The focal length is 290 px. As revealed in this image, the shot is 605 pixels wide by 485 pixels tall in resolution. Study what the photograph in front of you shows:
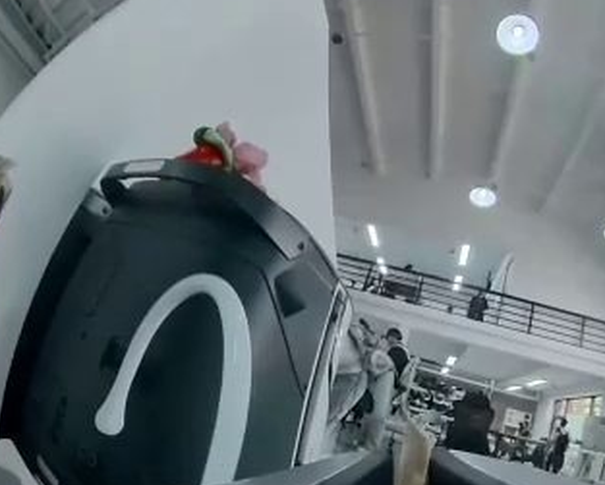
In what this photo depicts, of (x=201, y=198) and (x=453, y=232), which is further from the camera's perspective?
(x=453, y=232)

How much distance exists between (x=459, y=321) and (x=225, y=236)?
5.904m

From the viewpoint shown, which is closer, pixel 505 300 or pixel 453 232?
pixel 505 300

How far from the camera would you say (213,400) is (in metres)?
0.404

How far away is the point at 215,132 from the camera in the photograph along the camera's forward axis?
576mm

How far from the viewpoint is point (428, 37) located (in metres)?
4.233

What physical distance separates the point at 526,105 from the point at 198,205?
548.0cm

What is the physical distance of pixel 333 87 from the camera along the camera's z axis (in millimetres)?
6002

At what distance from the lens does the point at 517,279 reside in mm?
4967

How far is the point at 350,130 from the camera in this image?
22.000ft

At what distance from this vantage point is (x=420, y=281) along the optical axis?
619.0 centimetres

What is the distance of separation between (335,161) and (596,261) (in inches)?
267.36

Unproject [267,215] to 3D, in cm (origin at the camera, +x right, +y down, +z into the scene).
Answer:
(-5.7, -4.4, 50.8)

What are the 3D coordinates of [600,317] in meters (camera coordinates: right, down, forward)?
(5.881, 1.279, 3.711)

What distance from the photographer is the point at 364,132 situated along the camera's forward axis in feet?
21.516

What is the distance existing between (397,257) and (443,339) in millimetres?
2240

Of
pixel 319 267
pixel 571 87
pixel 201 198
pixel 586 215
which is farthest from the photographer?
pixel 586 215

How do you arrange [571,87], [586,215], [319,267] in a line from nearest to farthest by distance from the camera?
1. [319,267]
2. [571,87]
3. [586,215]

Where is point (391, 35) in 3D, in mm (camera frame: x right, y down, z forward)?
(1240, -3623, 4577)

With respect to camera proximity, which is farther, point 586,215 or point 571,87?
point 586,215

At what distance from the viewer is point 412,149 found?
627.1 cm

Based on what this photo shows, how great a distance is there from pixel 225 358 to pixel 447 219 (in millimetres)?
6586

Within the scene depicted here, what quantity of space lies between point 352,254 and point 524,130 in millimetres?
4696
